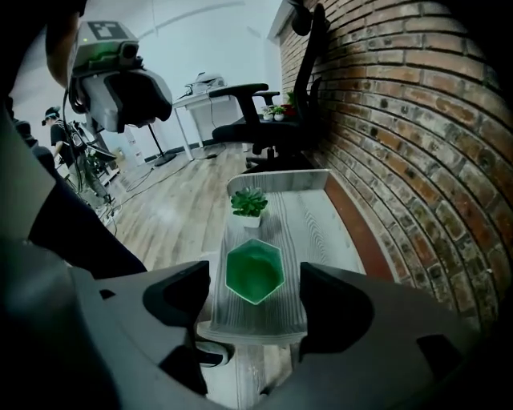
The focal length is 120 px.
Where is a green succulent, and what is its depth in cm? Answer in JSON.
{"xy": [248, 202], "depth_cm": 22.4}
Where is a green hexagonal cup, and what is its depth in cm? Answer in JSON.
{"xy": [262, 258], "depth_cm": 13.8}
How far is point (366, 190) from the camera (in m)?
0.41
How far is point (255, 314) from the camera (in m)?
0.15
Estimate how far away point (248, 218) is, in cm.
23.6
